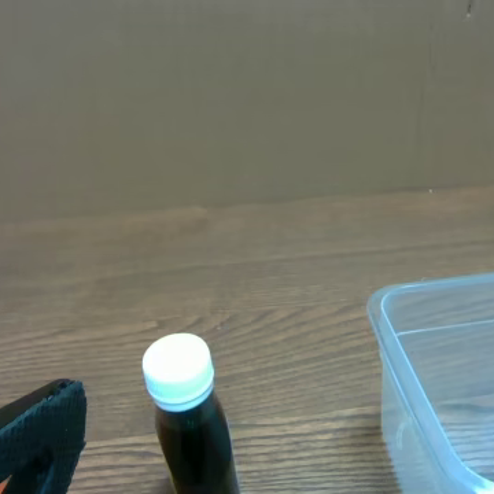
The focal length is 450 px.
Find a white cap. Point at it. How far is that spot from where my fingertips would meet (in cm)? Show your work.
Where the fingertips would meet: at (293, 406), depth ≈ 9.5 cm
White cap: at (177, 361), depth ≈ 19.0 cm
Ahead = object depth - fingertip depth = 19.0 - 9.5 = 9.5 cm
Right of the fingertips ≈ -5.0 cm
Down from the fingertips ≈ 1.4 cm
Total distance = √(ahead² + right² + down²) = √(9.5² + (-5.0)² + 1.4²) = 10.8 cm
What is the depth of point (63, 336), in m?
0.379
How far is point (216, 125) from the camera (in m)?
0.555
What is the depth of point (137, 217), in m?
0.582
